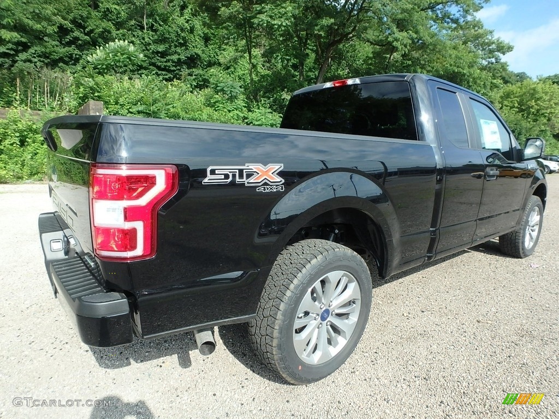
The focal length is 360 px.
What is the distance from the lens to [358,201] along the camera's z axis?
224 cm

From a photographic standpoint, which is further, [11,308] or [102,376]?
[11,308]

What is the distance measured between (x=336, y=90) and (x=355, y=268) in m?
1.91

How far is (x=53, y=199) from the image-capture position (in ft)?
9.50

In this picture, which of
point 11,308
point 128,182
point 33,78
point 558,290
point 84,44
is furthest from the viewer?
point 84,44

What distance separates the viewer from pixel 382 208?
240 cm

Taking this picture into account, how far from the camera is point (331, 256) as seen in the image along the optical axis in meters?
2.10

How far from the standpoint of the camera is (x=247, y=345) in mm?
2566

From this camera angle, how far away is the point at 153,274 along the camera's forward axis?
1556 mm

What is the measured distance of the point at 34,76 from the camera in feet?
42.8

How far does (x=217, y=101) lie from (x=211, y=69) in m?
11.3

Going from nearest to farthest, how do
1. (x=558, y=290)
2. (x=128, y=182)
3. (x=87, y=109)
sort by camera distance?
(x=128, y=182), (x=558, y=290), (x=87, y=109)

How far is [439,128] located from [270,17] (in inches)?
437

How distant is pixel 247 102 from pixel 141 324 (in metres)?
13.6

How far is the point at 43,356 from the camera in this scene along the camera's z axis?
2350 mm

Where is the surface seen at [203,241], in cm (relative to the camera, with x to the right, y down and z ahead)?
(-34, 15, 163)

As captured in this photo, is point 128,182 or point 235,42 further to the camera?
point 235,42

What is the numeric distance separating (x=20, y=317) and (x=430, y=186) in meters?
3.35

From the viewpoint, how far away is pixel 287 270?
6.41 feet

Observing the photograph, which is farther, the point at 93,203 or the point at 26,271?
the point at 26,271

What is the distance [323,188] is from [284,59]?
49.3 feet

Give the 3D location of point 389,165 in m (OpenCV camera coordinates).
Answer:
(0.75, -0.30, 2.43)

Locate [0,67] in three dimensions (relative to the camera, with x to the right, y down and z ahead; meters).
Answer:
(-14.80, -7.54, 18.98)
